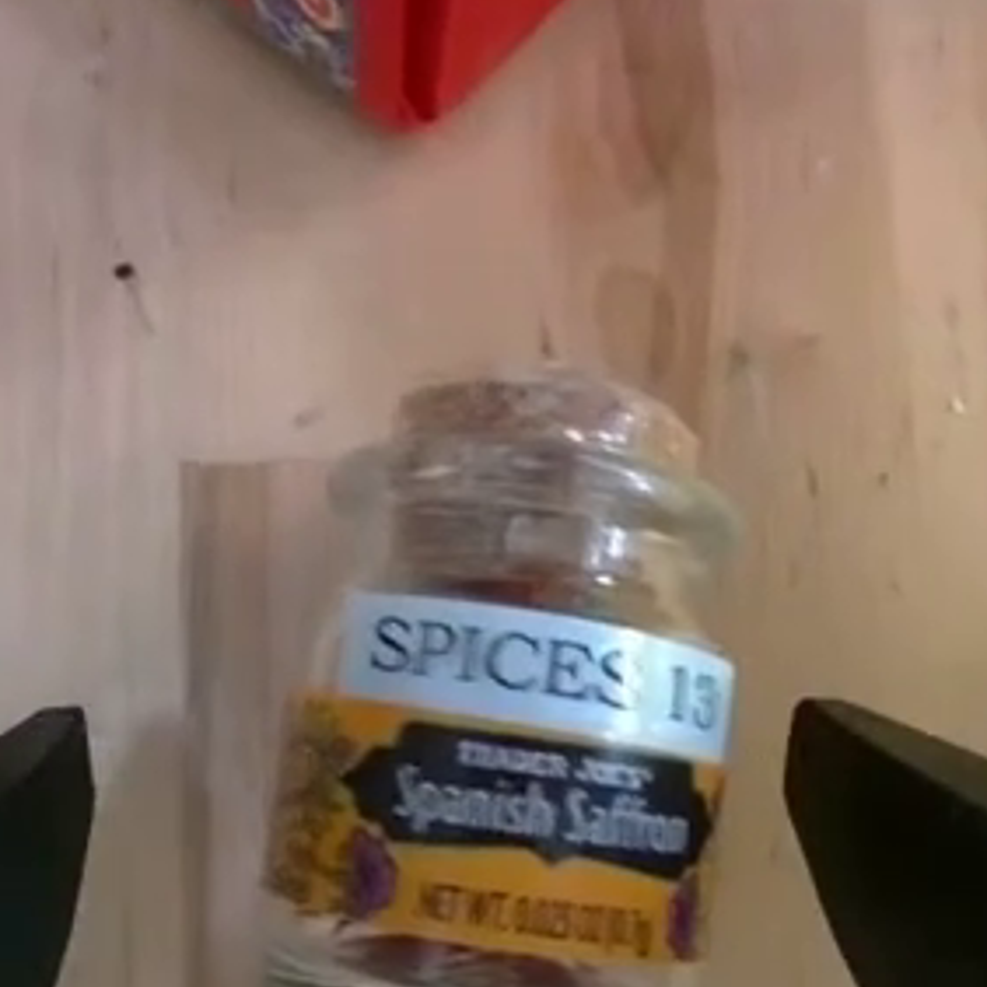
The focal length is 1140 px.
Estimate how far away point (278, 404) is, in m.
0.136
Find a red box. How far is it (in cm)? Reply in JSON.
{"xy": [404, 22], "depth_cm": 11.4}
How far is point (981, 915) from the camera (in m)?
0.087
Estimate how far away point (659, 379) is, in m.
0.136
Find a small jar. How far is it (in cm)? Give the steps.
Pixel: (512, 715)
Opposite edges: (304, 691), (727, 751)
Size in the image = √((727 − 304)² + (751 − 691)²) = 427 px
Real size ≈ 3.6 cm
Depth = focal length × real size / size in the image = 1140 × 3.6 / 427 = 9.6 cm
